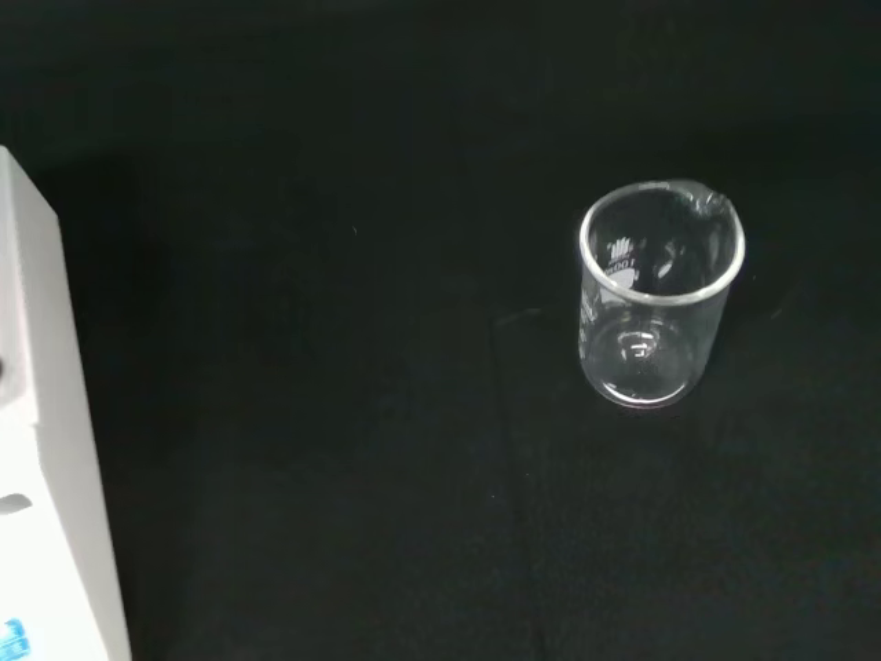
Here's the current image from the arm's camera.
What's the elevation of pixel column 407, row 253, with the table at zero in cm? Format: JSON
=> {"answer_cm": 0.0}
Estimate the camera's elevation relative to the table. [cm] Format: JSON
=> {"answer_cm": 30.0}
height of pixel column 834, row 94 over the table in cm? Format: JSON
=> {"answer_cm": 0.0}
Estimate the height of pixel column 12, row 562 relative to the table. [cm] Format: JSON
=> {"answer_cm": 4.4}
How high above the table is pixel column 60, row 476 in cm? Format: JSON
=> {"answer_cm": 4.4}
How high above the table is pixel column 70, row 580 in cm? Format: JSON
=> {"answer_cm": 4.0}
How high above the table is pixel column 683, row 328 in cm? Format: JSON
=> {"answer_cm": 5.3}
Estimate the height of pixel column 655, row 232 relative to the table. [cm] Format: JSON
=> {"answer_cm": 5.1}
